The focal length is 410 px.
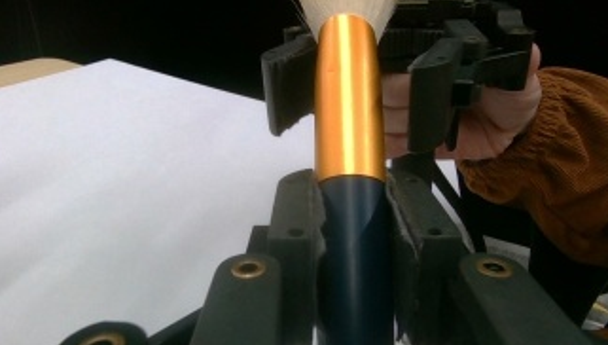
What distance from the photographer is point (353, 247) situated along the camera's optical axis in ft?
0.255

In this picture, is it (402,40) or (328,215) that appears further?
(402,40)

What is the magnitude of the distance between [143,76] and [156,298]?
0.398 meters

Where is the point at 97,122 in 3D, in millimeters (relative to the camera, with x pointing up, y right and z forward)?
(50, -205, 411)

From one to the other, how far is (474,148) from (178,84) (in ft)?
1.380

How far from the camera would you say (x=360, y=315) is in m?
0.073

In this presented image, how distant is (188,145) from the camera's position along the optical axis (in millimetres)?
408

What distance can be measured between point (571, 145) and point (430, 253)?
24.6 centimetres

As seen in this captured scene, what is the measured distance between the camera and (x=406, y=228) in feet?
0.237

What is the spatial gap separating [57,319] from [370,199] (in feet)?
0.660

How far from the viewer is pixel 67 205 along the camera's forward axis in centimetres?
28.8

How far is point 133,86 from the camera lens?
51.7cm

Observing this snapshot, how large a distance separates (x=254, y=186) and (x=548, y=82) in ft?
0.775

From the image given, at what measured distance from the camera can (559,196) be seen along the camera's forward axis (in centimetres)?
27.2

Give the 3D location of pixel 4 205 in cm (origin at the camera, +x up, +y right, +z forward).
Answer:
(-2.2, -20.0, 27.5)

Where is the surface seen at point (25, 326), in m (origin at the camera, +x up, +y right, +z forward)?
(-0.076, -0.137, 0.201)

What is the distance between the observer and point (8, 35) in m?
1.196

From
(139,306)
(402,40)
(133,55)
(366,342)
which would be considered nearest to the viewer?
(366,342)

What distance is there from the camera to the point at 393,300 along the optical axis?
0.077m

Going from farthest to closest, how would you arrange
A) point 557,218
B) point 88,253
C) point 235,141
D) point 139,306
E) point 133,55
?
point 133,55 → point 235,141 → point 557,218 → point 88,253 → point 139,306

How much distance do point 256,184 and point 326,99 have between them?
0.280 metres

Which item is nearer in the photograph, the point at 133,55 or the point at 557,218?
the point at 557,218

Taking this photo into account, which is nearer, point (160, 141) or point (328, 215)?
point (328, 215)
